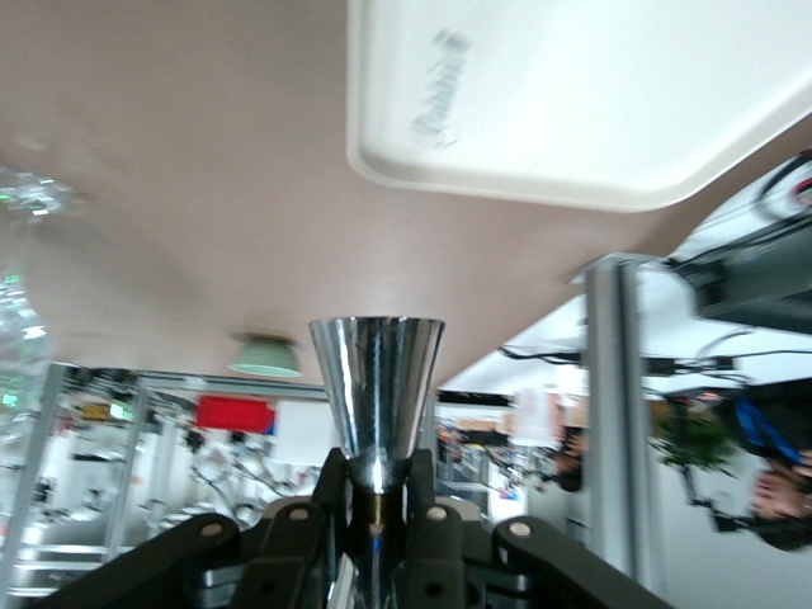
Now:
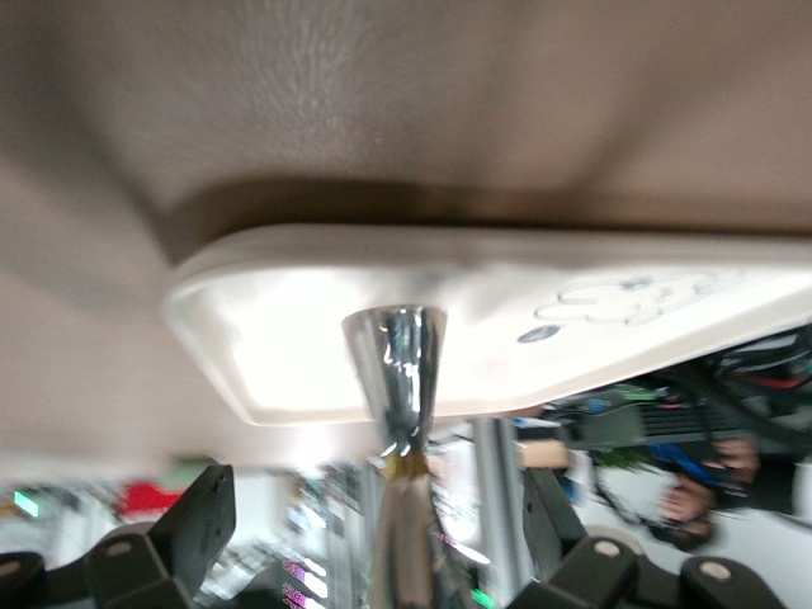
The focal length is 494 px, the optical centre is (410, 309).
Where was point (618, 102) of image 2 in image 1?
out of view
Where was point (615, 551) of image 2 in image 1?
on the gripper
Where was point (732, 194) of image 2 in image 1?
out of view
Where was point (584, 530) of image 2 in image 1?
on the gripper
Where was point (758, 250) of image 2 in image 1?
out of view
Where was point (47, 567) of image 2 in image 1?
on the gripper
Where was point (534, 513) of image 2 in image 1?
on the gripper
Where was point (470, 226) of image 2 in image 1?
out of view
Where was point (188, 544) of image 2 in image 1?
on the gripper
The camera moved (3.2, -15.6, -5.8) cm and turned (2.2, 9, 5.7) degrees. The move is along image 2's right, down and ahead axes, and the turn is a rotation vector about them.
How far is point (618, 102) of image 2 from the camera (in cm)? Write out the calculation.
In image 1: out of view, so can't triangulate
Depth by eye ≈ 8.1 cm
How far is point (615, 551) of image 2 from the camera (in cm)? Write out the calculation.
In image 1: it moves with the camera, so can't triangulate
Depth by eye ≈ 10.2 cm
